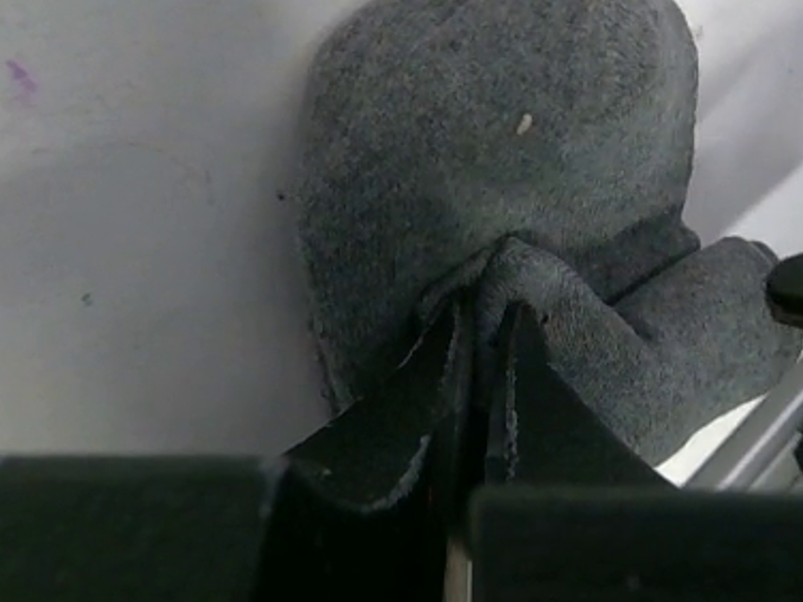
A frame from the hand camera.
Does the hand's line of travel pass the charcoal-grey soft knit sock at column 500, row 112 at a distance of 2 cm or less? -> No.
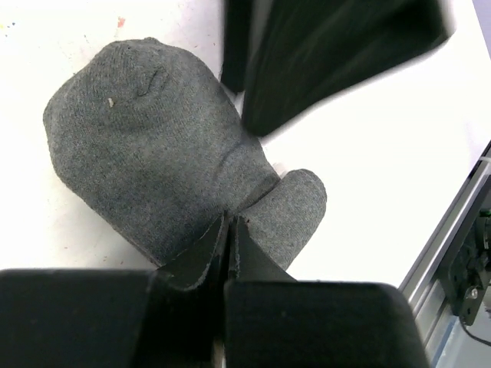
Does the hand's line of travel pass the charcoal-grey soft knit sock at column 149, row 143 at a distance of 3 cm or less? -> No.
